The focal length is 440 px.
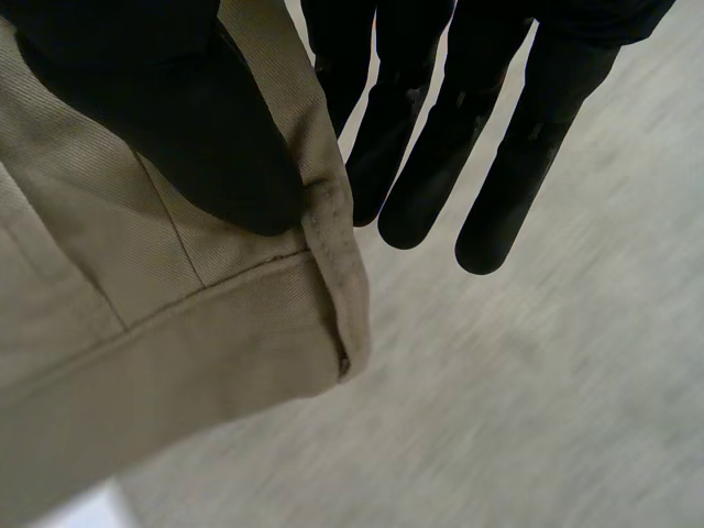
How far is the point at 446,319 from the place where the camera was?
23.91 inches

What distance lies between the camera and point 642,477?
498 millimetres

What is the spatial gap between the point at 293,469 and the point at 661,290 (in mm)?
541

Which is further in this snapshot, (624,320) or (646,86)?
(646,86)

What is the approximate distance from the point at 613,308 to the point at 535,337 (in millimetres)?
108

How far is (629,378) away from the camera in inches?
21.08

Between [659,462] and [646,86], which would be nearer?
[659,462]

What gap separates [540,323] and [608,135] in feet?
1.04

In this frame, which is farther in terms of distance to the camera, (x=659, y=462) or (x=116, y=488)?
(x=116, y=488)

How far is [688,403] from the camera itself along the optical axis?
1.688 ft

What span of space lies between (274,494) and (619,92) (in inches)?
30.92

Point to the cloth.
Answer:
(164, 330)

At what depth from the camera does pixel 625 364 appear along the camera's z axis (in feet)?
1.78

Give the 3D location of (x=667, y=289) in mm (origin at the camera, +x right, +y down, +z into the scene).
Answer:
(418, 39, 562)

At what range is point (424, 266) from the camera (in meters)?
0.64

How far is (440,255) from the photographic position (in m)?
0.64

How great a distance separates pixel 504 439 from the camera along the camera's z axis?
54.1 centimetres

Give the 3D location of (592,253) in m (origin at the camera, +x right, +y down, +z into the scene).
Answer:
(0.339, -0.010, 0.599)
